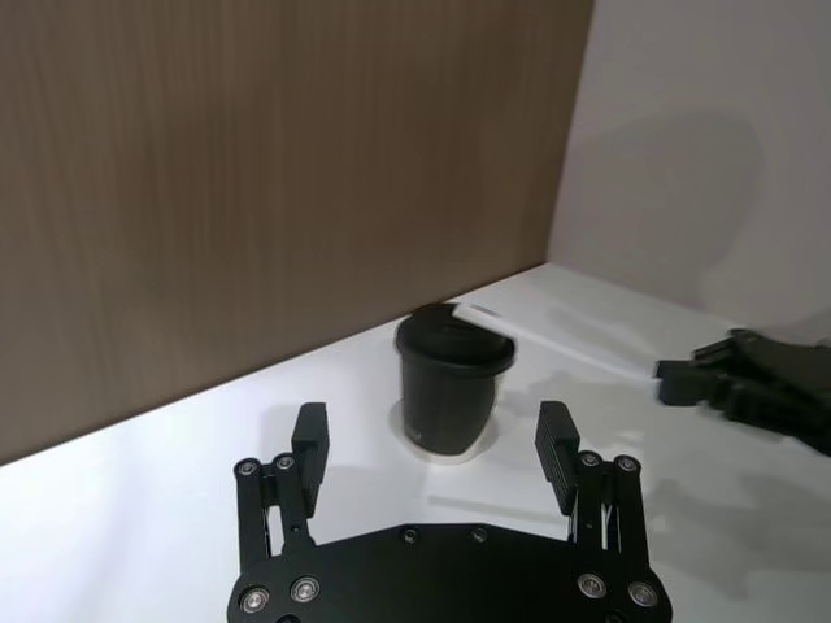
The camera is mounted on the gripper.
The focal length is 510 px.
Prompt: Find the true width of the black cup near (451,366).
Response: 7.2 centimeters

